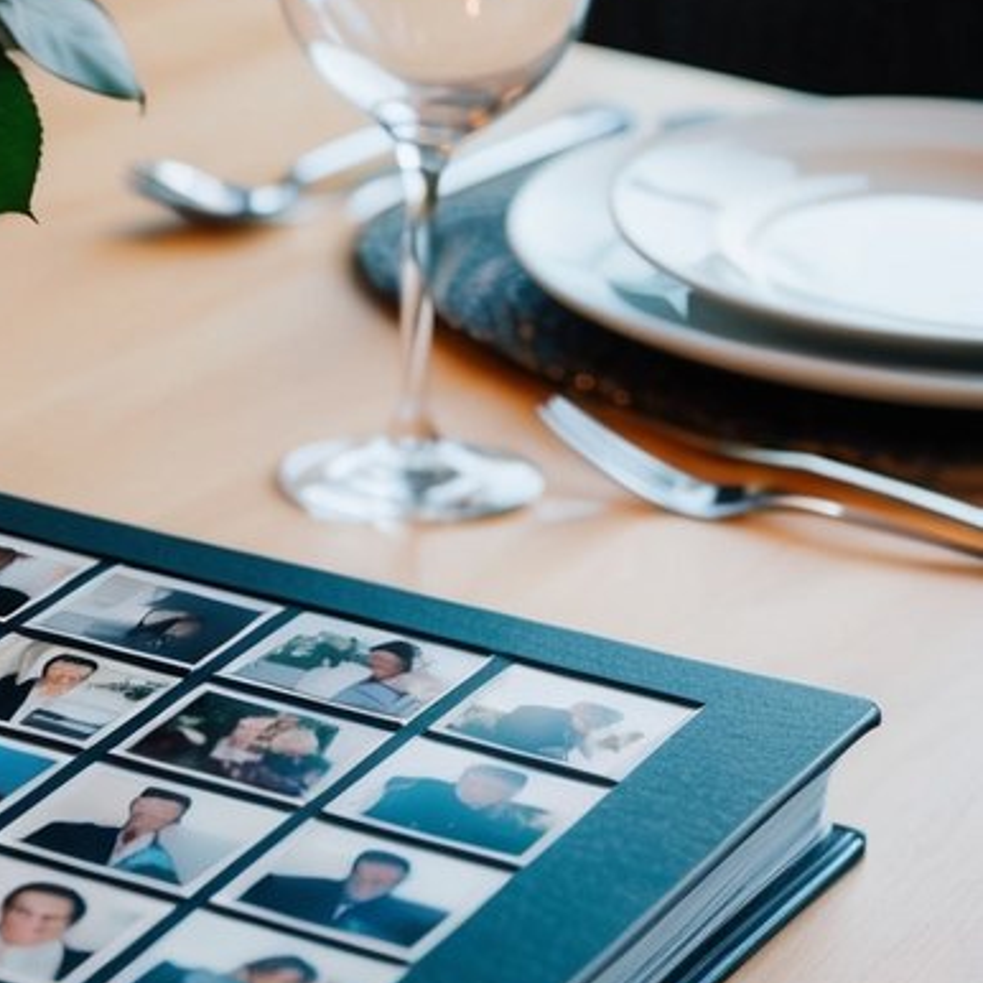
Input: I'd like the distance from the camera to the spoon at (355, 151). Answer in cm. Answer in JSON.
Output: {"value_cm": 146.0}
